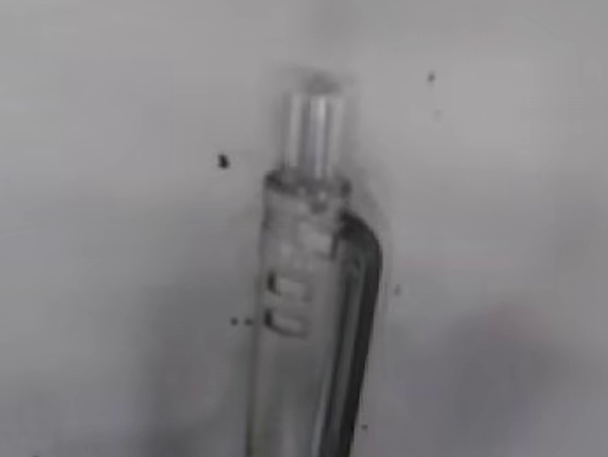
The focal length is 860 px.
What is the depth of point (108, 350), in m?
0.121
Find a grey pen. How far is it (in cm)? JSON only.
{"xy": [319, 256], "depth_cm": 10.5}
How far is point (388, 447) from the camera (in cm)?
12.6
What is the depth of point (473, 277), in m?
0.115
